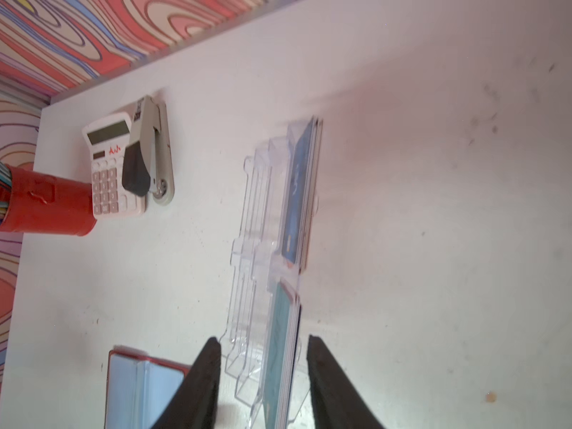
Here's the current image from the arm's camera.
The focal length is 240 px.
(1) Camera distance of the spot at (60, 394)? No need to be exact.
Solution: 37 centimeters
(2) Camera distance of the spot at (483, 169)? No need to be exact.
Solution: 22 centimeters
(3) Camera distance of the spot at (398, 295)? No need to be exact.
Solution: 23 centimeters
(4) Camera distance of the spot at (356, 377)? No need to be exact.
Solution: 23 centimeters
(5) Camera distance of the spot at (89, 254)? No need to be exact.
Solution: 39 centimeters
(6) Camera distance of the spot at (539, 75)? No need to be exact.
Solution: 21 centimeters
